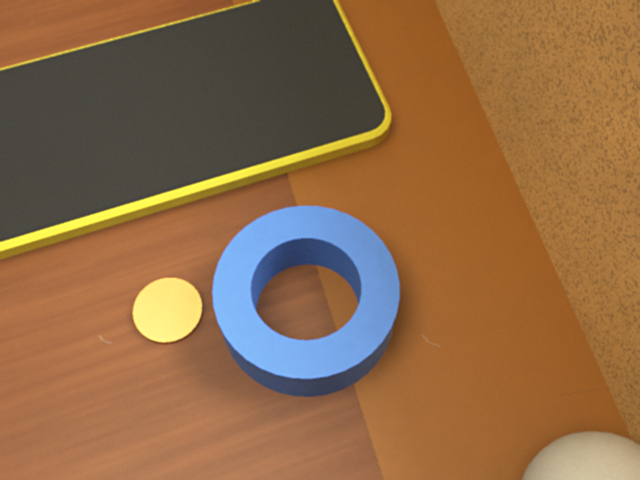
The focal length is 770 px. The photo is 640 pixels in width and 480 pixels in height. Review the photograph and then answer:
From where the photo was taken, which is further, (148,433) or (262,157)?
(262,157)

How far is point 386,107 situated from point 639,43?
0.10 m

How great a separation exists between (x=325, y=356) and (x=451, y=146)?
0.309ft

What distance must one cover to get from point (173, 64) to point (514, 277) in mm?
138

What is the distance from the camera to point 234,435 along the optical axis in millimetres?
222

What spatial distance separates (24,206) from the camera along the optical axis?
0.25 meters

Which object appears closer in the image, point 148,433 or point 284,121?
point 148,433

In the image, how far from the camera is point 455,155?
263 mm

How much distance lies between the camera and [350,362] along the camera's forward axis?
21.1 cm

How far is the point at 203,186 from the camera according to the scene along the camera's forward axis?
0.820ft

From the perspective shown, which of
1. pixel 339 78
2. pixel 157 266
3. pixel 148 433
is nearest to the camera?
pixel 148 433

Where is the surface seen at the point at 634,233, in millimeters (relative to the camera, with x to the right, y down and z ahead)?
(78, -2, 191)

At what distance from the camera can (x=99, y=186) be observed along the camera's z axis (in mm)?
249

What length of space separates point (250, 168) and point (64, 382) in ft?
0.29

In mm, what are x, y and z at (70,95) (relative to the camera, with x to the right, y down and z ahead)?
(-86, -50, 265)

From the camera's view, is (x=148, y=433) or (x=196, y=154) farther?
(x=196, y=154)

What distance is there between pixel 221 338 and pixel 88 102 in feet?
0.32

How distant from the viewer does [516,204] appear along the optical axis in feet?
0.84

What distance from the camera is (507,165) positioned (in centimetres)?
26.2

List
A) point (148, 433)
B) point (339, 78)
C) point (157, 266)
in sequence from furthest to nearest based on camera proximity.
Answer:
point (339, 78)
point (157, 266)
point (148, 433)

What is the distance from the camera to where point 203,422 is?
22.3 cm

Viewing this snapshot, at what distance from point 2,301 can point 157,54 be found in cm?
10.0

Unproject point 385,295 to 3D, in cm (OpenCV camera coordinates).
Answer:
(1.9, 1.6, 22.0)
